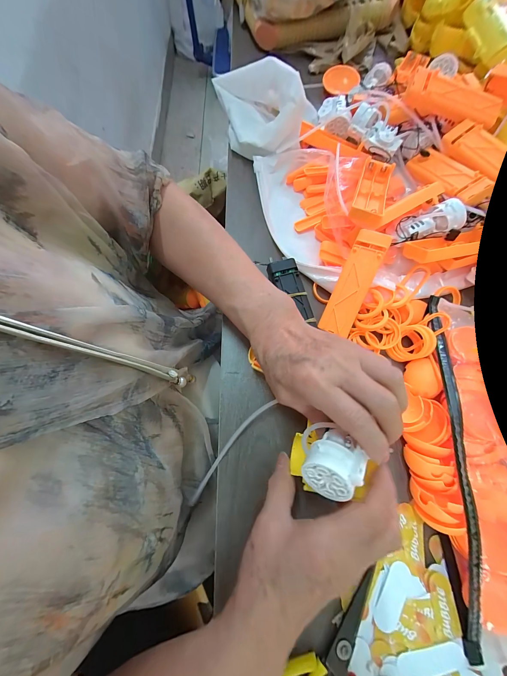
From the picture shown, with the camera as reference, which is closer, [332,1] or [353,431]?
[353,431]

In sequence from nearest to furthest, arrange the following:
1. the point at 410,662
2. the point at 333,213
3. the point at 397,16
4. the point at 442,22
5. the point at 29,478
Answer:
the point at 29,478 → the point at 410,662 → the point at 333,213 → the point at 442,22 → the point at 397,16

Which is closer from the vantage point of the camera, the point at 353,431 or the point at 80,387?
the point at 80,387

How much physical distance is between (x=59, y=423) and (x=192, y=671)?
6.87 inches

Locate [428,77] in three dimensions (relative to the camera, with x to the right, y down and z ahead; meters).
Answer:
(0.202, -0.300, 0.290)

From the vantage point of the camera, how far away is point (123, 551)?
15.0 centimetres

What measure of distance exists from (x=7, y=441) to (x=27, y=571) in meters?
0.058

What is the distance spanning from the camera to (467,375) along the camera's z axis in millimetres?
242

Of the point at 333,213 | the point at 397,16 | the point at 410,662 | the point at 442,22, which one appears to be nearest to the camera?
the point at 410,662

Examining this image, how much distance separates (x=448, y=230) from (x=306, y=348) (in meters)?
0.237

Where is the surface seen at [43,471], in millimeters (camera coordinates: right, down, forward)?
(-111, 70, 133)

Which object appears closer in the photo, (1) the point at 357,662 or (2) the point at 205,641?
(2) the point at 205,641

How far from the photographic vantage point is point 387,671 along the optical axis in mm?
201

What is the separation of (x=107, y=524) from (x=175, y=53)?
240.8 centimetres

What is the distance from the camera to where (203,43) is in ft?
5.085

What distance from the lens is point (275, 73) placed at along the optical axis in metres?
0.316

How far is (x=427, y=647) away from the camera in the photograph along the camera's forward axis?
0.200 metres

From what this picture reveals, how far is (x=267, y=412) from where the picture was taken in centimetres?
25.9

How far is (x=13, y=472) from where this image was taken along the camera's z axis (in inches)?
4.83

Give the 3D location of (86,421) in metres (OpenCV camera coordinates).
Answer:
(-0.095, 0.048, 0.144)

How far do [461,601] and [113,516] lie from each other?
28.6 centimetres

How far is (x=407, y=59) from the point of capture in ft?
1.216

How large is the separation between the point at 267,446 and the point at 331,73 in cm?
54.5
